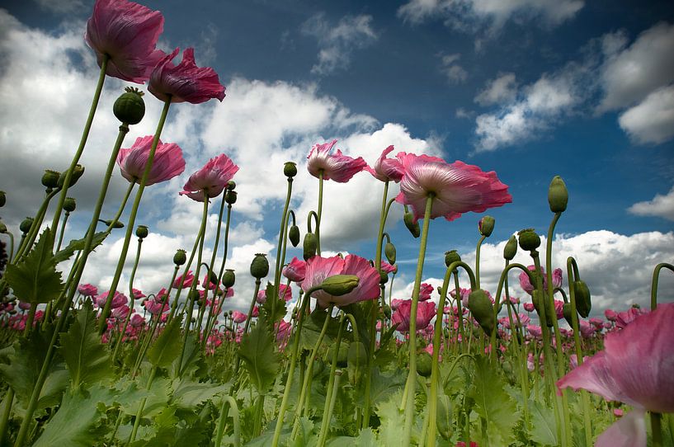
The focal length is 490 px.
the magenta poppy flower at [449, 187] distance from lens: 0.40 m
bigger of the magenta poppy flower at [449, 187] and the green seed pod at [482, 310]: The magenta poppy flower
